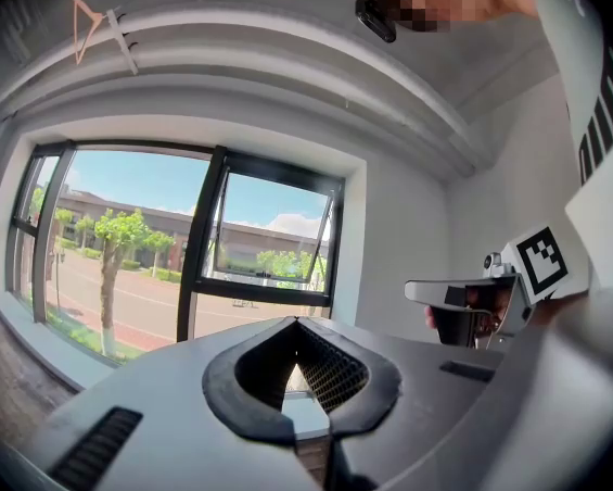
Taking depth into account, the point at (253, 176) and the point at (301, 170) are 34 centimeters apart.
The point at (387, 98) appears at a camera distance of 64 centimeters.
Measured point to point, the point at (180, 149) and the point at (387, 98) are 132 centimeters apart.
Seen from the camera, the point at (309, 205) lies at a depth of 128 centimeters.
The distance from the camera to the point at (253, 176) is 102 centimeters.
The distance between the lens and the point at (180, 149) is 83 centimeters.
